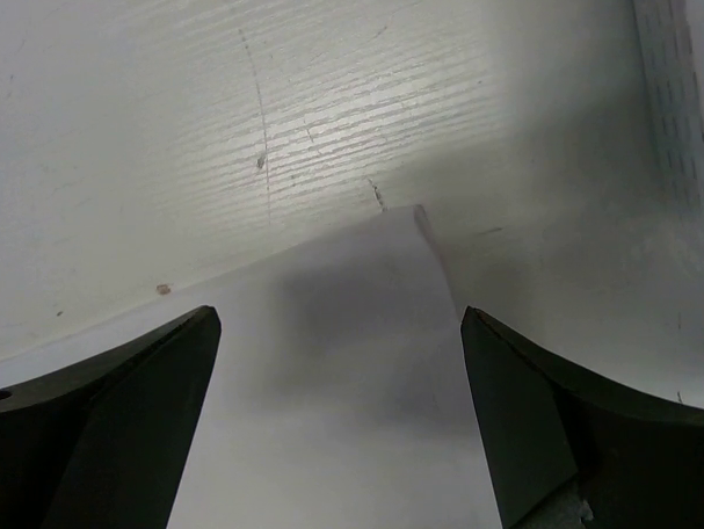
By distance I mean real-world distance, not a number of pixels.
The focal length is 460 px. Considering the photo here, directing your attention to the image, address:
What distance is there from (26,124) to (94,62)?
1.67 inches

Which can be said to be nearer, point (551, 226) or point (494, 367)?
point (494, 367)

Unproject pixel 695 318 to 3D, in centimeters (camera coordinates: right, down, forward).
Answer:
(13.7, 2.2, 17.7)

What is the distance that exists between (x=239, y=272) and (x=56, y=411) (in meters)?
0.129

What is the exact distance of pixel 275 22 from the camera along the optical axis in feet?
0.567

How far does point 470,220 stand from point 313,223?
0.063 metres

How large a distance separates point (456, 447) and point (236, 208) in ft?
0.471

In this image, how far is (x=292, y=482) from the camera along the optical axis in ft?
0.716

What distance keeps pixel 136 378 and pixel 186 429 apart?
0.116 ft

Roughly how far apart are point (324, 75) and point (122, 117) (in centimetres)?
8.6

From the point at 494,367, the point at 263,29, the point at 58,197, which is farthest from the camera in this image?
the point at 58,197

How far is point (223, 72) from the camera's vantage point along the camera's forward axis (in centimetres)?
17.9

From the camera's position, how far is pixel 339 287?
0.193m

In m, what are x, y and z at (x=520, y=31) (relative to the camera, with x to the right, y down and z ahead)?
(0.061, -0.084, 0.163)

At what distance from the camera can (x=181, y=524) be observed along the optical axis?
23.3cm

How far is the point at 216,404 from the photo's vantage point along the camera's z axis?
0.214 metres

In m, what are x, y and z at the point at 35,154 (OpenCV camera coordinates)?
(-0.137, -0.047, 0.197)

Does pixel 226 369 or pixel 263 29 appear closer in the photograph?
pixel 263 29

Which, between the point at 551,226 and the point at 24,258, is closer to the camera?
the point at 551,226

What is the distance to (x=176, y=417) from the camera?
4.60 inches

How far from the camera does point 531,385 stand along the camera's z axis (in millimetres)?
92

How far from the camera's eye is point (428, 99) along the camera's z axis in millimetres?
172

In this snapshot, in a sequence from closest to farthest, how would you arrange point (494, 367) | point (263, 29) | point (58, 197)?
point (494, 367) → point (263, 29) → point (58, 197)
